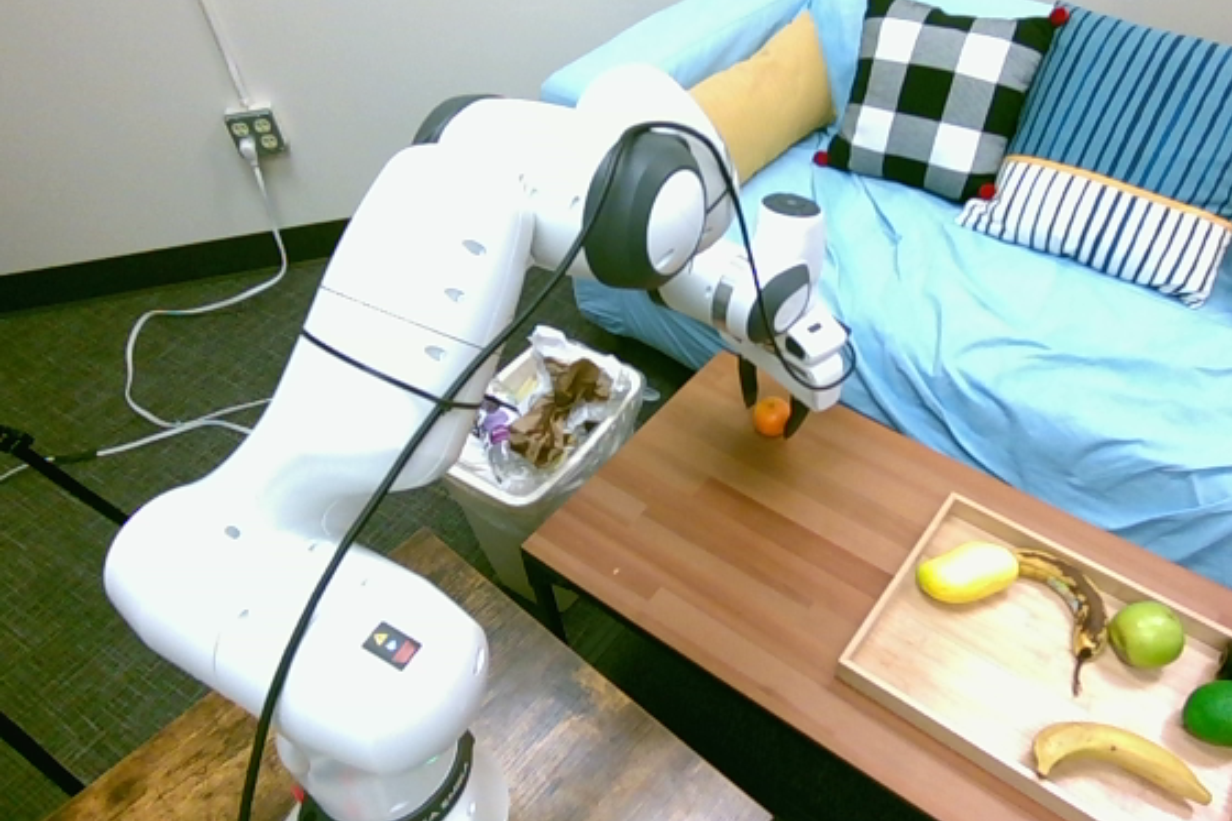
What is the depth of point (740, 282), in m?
0.958
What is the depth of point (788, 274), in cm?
96.5
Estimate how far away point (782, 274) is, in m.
0.961
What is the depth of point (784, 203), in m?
0.993
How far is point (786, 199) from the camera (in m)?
1.003
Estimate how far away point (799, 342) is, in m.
1.061
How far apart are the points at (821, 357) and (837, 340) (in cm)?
3.0
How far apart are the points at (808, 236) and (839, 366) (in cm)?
18.4
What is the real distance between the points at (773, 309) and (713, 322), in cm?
7.5
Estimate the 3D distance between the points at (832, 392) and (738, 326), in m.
0.198
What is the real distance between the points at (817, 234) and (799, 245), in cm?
3.1
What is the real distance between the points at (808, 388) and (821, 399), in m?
0.024
